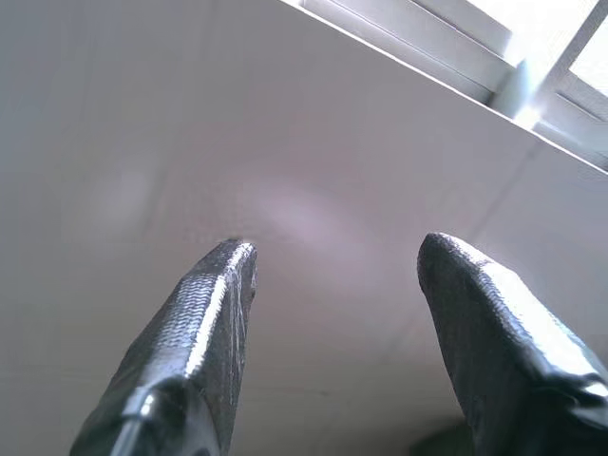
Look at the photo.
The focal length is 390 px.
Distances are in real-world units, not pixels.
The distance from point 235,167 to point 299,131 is 36 millimeters.
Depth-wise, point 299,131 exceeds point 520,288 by 118 millimeters.
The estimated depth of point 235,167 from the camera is 190 millimeters.
